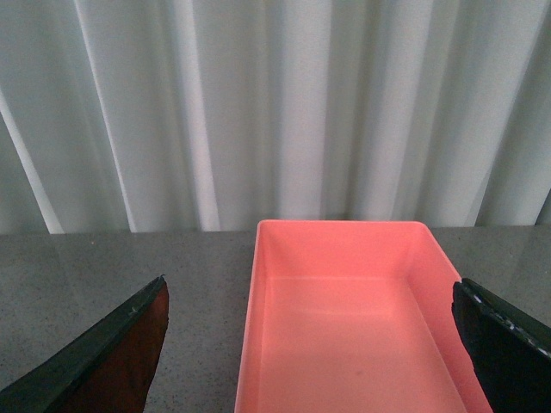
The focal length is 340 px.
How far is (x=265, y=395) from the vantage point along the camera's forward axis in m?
0.372

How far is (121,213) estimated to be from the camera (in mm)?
680

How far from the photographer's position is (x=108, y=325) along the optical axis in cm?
7.7

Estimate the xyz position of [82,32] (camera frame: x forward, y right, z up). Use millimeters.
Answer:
(486, -277, 256)

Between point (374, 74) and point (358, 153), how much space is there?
0.458 ft

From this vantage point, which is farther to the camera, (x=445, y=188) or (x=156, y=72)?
(x=445, y=188)

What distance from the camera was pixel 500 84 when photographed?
527 millimetres

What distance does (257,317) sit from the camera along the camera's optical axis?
15.52 inches

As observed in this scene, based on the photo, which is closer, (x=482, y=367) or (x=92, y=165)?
(x=482, y=367)

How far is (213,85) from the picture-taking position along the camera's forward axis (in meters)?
0.538

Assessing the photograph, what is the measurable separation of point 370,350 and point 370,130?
351mm

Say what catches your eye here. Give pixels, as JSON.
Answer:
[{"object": "salmon-pink rectangular plastic bin", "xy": [344, 224]}]

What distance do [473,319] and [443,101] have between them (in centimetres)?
58.7

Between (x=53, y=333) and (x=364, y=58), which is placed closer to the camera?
(x=53, y=333)

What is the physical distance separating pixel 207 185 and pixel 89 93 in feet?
0.799

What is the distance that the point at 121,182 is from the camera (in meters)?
0.609

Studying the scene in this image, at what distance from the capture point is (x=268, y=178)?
2.128 feet

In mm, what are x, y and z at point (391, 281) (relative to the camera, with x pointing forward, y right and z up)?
(532, 180, -111)
